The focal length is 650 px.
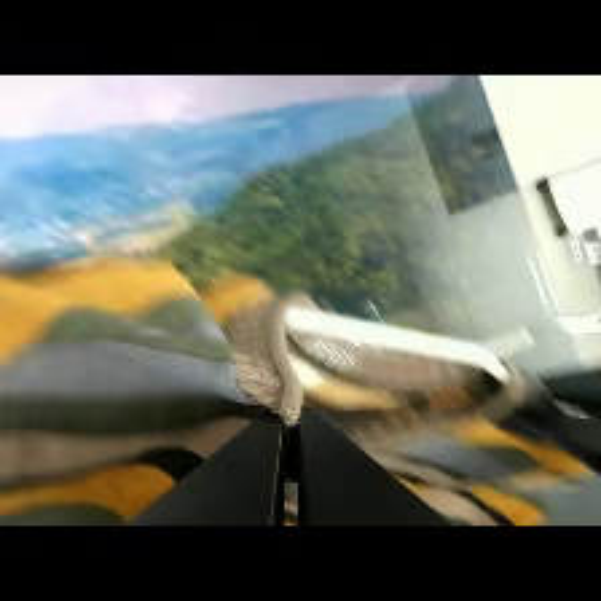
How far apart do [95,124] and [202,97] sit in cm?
12.1

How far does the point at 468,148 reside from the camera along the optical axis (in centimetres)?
87.1

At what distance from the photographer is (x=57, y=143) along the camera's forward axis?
51.2cm

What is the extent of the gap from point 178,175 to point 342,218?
0.676ft

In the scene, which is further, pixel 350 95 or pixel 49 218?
pixel 350 95

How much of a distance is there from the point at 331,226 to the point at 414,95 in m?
0.26

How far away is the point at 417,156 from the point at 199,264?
0.37m

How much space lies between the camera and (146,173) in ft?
1.83

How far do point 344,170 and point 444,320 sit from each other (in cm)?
21.8

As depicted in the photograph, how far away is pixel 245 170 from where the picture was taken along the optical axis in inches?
24.90

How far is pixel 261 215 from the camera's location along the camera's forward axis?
636 mm

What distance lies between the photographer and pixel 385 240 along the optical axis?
74.7cm

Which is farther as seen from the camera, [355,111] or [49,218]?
[355,111]

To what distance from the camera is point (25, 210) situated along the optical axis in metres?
0.49

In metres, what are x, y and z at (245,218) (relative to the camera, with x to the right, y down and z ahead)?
(-0.035, -0.089, 0.622)

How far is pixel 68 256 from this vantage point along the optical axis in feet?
1.65

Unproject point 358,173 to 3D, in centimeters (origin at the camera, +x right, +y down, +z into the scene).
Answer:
(8.8, -15.9, 74.0)

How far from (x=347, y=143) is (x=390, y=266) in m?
0.15

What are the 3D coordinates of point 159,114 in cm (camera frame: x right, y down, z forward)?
(-11.0, -17.8, 57.9)

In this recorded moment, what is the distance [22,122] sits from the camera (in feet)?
1.63
